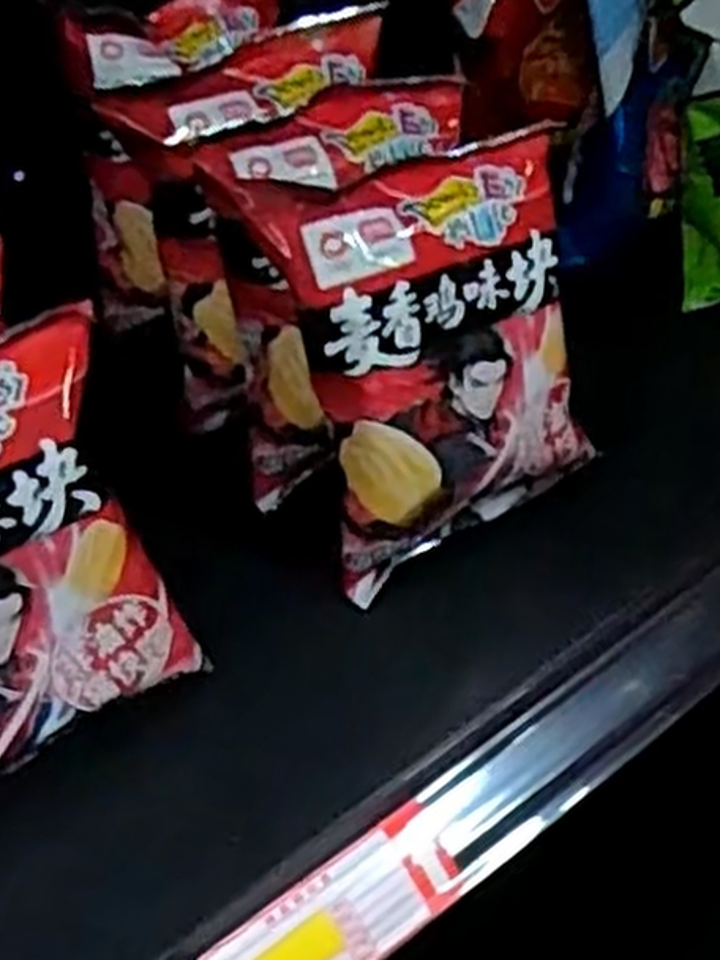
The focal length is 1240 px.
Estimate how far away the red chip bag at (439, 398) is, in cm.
51.3
